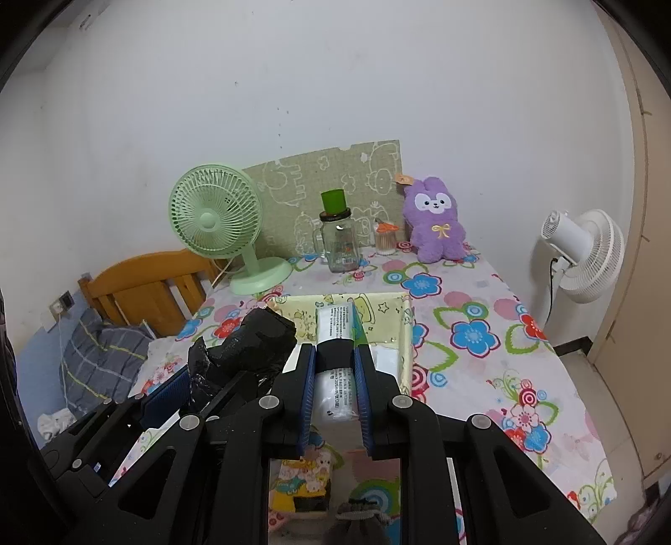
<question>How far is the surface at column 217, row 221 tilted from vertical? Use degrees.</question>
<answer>about 7°</answer>
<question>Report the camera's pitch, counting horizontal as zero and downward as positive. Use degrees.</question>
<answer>about 27°</answer>
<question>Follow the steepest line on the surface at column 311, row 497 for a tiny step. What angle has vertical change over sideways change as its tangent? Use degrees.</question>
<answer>about 11°</answer>
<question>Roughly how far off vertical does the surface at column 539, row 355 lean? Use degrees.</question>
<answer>about 90°</answer>
